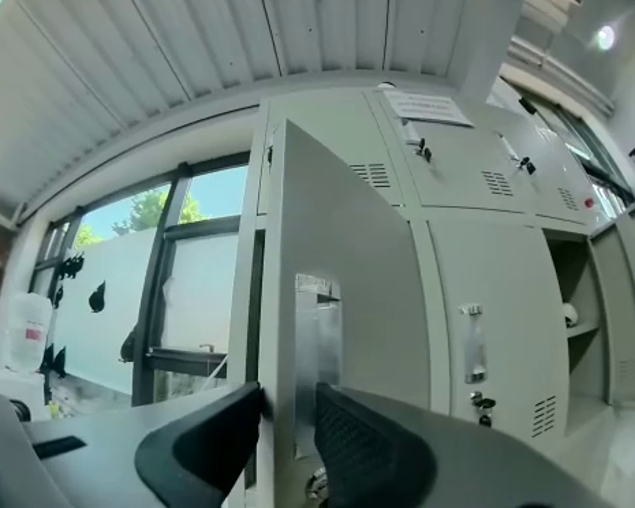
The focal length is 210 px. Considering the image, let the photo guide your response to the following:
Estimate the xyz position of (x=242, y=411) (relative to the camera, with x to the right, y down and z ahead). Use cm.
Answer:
(-3.4, 7.4, 7.6)

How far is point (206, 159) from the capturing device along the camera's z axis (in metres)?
1.534

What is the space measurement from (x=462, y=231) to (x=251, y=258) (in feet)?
1.173

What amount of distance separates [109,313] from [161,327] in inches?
22.91

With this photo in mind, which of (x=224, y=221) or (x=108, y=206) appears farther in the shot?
(x=108, y=206)

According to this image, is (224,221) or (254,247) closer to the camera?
(254,247)

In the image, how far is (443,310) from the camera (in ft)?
0.901

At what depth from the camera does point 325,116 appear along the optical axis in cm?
47.5

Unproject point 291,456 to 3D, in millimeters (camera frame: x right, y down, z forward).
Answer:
(-11, 112, 82)

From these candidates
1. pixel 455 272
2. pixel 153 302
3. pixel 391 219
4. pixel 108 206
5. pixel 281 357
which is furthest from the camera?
pixel 108 206

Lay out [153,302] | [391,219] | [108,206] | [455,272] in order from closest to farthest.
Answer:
[391,219], [455,272], [153,302], [108,206]

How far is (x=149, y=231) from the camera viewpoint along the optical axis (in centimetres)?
131.4

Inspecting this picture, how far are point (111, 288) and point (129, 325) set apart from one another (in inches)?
16.50

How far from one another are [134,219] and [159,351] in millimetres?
1227

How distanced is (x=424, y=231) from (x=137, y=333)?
146.3 cm

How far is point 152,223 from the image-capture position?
1.347 metres

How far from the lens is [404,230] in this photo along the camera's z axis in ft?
1.022

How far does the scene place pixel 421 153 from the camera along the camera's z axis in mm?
406

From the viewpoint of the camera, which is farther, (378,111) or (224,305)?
(224,305)

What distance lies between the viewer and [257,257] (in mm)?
330

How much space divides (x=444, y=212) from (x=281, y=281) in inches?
13.71

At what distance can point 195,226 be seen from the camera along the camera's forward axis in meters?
1.238

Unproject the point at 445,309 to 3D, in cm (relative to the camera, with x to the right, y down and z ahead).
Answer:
(18.9, 7.5, 27.6)
